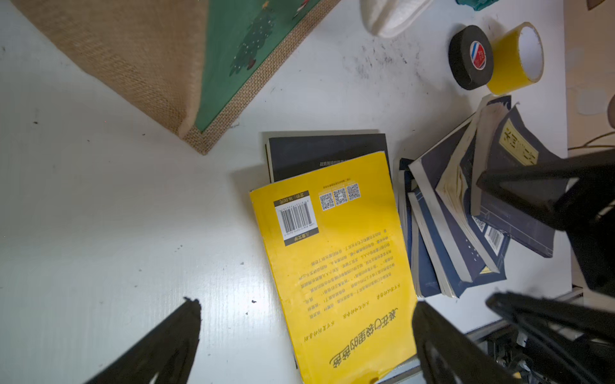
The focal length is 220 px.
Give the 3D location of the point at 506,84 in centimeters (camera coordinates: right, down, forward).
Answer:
(33.2, -16.7, 35.5)

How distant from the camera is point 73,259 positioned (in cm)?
15.4

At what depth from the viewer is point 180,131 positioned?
0.508 feet

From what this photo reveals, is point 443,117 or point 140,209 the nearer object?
point 140,209

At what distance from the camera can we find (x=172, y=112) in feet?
0.543

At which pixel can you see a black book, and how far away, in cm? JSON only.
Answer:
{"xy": [326, 156], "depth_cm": 22.6}

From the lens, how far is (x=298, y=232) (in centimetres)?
19.5

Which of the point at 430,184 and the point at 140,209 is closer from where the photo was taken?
the point at 140,209

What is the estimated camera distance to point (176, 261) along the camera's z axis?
0.589 feet

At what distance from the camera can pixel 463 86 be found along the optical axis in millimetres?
340

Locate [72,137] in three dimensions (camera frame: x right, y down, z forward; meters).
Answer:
(-0.170, -0.037, 0.155)

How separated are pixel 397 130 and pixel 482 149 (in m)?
0.095

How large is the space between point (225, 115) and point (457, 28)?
0.395 metres

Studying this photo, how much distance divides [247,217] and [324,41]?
0.665 feet

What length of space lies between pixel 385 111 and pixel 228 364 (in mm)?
310

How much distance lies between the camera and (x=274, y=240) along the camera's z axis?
0.188m

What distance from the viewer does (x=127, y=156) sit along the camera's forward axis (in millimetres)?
168

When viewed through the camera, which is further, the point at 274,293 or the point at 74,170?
the point at 274,293
